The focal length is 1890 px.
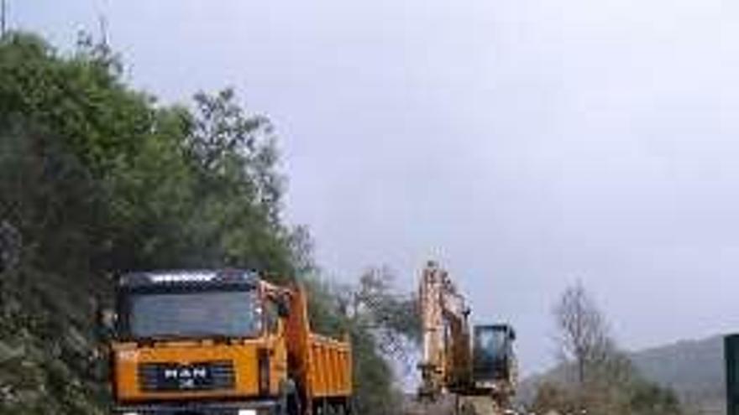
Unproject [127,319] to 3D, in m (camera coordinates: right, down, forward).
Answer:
(-4.05, 1.88, 31.56)

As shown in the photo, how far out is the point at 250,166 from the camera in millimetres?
72188

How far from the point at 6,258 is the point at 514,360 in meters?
18.1

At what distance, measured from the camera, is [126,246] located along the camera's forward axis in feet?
167

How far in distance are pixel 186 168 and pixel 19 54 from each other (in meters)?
10.0

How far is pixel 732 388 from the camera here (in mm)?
16703

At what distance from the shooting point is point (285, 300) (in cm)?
3400

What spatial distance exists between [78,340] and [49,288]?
2.53 m

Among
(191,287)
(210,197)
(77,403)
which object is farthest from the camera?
(210,197)

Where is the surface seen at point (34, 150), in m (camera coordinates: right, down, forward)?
(-8.30, -1.42, 46.81)

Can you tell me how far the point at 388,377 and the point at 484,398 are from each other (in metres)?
19.6

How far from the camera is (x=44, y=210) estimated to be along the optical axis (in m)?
47.8

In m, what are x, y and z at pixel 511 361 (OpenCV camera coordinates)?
(4.14, 4.52, 55.19)

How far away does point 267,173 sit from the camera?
2943 inches

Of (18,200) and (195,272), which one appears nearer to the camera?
(195,272)

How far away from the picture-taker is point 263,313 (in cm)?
3161

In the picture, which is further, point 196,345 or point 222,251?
point 222,251

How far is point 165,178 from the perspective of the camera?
2040 inches

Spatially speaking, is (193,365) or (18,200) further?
(18,200)

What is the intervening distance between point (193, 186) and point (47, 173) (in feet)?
39.7

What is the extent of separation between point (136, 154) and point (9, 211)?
4908mm

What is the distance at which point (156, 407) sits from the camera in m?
32.2

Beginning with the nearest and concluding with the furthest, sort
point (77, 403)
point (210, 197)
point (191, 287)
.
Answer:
point (191, 287) → point (77, 403) → point (210, 197)
